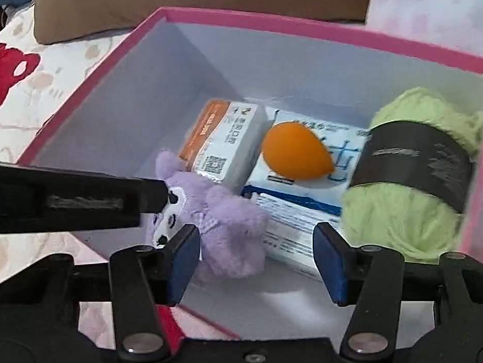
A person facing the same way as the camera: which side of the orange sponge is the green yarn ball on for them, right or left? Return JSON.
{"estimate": "right"}
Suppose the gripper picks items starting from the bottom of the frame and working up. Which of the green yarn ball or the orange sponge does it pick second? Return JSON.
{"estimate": "the orange sponge"}
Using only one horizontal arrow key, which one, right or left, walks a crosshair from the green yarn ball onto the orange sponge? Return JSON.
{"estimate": "left"}
